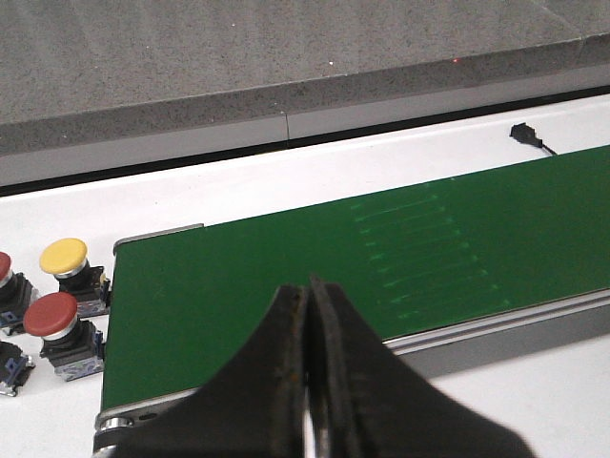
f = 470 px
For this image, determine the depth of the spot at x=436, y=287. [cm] I'd say 35.4 cm.
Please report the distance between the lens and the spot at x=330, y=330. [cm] Roughly 9.2 cm.
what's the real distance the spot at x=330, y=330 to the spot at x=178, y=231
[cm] 34.4 cm or so.
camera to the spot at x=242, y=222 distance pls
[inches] Looks like 16.5 in.
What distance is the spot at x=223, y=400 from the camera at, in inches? The camera is 2.6 in from the spot at x=223, y=400.
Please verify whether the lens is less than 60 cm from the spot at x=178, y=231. Yes.
